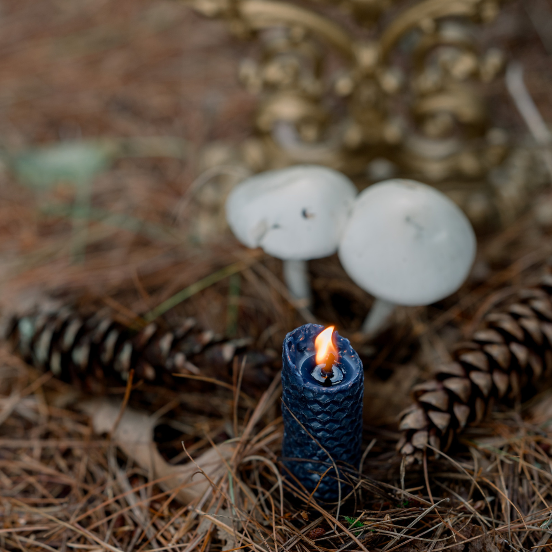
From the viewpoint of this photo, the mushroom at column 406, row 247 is 34.6 cm away.
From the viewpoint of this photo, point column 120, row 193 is 52.3 cm away.
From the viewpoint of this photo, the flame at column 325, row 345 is 28.8 cm away.
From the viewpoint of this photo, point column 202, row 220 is 49.0 cm away.
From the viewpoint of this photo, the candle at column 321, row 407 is 29.5 cm away.
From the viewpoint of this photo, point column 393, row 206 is 35.1 cm away.
